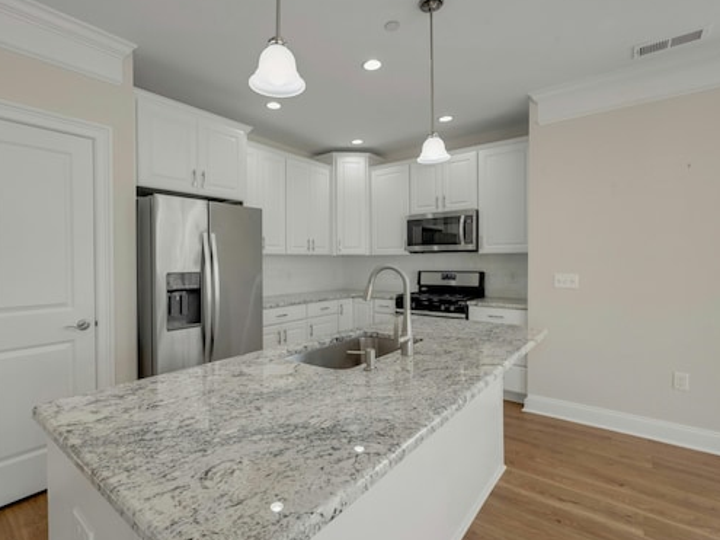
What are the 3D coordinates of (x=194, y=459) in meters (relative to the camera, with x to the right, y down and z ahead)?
(-0.36, 0.40, 0.80)

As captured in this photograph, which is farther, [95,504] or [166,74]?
[166,74]

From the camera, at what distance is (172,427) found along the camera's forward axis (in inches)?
37.0

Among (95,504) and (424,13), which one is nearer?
(95,504)

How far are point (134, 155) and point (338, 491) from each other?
2.43m

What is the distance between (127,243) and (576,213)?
3.27 metres

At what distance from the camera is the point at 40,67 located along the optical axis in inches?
74.5

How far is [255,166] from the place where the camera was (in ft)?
12.1

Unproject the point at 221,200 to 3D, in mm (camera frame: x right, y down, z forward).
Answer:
(-1121, -561, 3003)

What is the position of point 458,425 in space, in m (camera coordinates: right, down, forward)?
(0.42, 0.68, 1.78)

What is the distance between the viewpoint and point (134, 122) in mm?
2329

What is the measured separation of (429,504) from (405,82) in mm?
2684

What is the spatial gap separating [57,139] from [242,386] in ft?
6.02

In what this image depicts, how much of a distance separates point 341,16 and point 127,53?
132cm

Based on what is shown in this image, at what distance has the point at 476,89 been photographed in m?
3.14

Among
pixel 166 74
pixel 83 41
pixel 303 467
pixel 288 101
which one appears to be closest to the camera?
pixel 303 467

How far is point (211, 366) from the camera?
1480 mm

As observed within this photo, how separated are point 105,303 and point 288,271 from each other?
242 cm

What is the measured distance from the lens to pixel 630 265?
306 centimetres

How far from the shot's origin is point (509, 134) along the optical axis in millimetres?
4161

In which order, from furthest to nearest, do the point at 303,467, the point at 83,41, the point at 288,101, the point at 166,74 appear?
the point at 288,101
the point at 166,74
the point at 83,41
the point at 303,467

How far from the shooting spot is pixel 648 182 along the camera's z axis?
299 cm

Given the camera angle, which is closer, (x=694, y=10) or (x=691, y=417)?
(x=694, y=10)
